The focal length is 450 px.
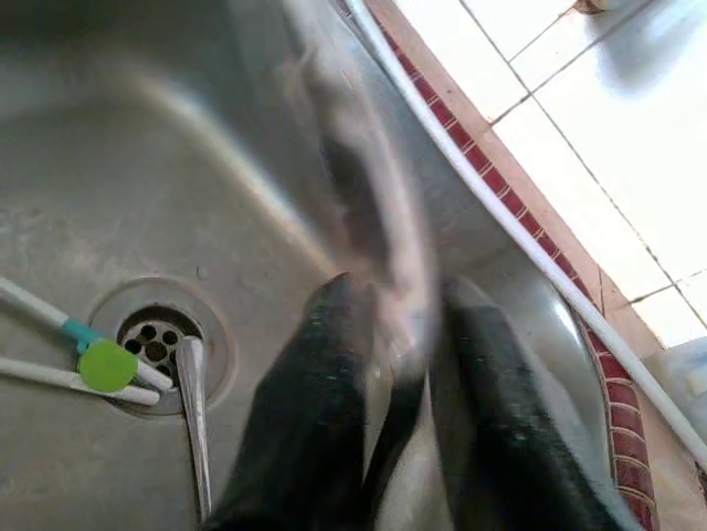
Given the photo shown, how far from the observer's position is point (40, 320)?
22.5cm

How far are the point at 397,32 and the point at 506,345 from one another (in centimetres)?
29.9

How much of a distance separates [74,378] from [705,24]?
16.89 inches

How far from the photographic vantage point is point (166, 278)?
0.28 metres

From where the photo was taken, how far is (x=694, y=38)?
293 millimetres

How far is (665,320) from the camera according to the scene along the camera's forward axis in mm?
381

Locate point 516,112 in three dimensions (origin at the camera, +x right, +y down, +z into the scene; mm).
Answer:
(129, -117, 351)

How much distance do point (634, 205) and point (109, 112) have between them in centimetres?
39.6

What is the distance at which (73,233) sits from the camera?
9.93 inches

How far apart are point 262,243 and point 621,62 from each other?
0.951ft

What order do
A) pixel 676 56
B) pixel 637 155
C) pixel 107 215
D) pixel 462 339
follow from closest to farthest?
pixel 462 339 → pixel 107 215 → pixel 676 56 → pixel 637 155

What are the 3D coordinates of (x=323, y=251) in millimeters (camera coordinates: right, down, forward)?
(-24, -7, 360)

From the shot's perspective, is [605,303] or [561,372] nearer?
[561,372]

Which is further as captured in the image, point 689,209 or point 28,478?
point 689,209

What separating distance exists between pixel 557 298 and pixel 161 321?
0.25m

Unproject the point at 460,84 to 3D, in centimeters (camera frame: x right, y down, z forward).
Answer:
(8.6, -14.1, 35.7)

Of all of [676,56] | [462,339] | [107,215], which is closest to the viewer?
[462,339]

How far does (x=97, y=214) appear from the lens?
0.878 ft

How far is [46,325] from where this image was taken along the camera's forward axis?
22.6 centimetres

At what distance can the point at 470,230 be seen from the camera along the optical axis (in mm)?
309

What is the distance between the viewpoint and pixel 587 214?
36.6 centimetres

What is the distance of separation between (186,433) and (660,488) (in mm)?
260

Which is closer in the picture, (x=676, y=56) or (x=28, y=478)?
(x=28, y=478)
